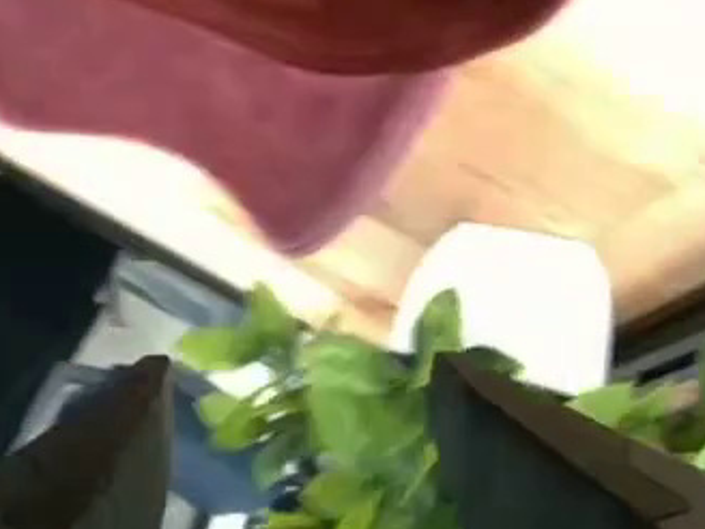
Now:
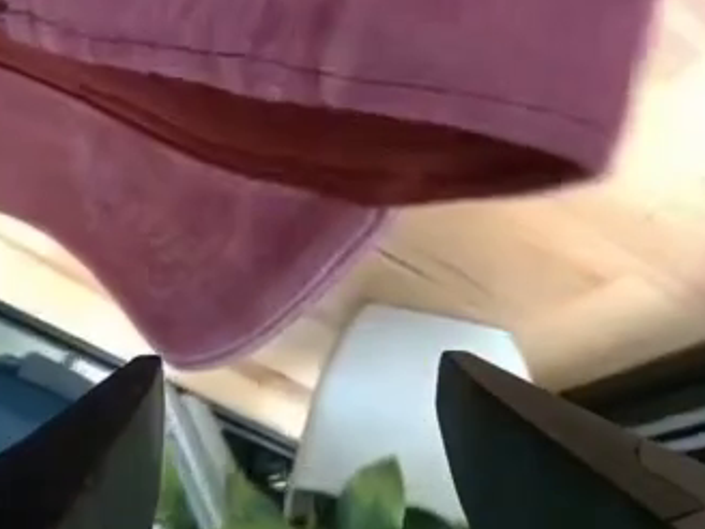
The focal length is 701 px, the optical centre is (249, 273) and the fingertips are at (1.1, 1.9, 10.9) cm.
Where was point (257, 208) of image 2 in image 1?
[352, 105]
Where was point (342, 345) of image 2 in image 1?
[431, 259]
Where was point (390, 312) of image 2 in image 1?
[481, 230]
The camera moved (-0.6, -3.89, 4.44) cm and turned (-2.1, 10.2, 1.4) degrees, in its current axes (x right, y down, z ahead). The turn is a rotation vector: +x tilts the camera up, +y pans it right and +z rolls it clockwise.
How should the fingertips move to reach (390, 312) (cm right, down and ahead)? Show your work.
Same point in image 1: (481, 230)
Lens distortion: small
Without the rotation = (481, 230) rotated by (2.1, -10.2, -1.4) degrees = (348, 202)
Disparity in y = 202 - 312 = -110 px
Pixels from centre = 202 - 273 = -71 px
Depth = (focal length × move down - pixels from centre × move ahead) / disparity = (701 × (-3.89) - (-71) × 4.44) / (-110) = (-2726.89 - (-315.24)) / (-110) = -2411.65 / (-110) = 21.9 cm
Right of the camera = (x - centre x) × depth / focal length = (390 - 249) × 21.9 / 701 = 4.4 cm
Down from the camera = (y - centre y) × depth / focal length = (312 - 273) × 21.9 / 701 = 1.2 cm
Offset = (right, down, depth) - fingertips = (4.4, 1.2, 21.9) - (1.1, 1.9, 10.9) = (3.3, -0.7, 11.0) cm
If I closed now, would that point be between the fingertips? no
